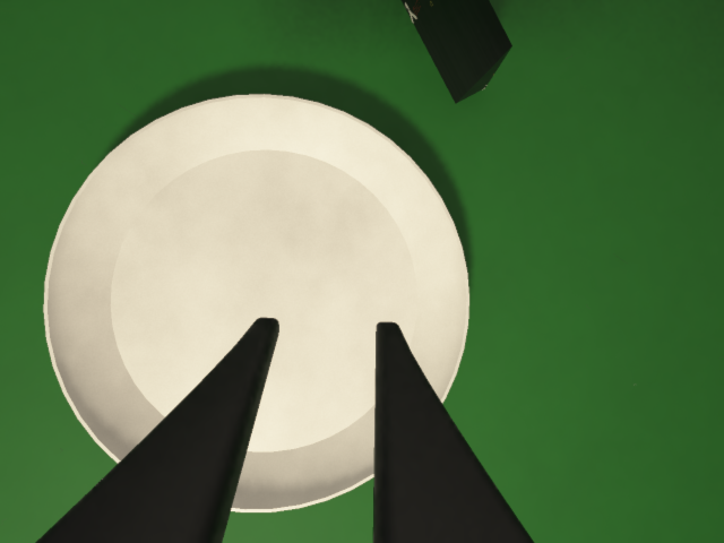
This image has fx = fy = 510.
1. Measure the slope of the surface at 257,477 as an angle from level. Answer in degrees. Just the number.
42
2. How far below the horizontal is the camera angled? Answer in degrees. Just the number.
82
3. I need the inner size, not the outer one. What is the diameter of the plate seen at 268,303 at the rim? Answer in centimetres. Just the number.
21.5
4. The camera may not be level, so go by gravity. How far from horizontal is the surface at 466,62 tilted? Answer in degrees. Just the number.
90
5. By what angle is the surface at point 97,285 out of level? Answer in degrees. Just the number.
37
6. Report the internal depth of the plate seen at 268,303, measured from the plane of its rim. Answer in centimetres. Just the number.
2.3
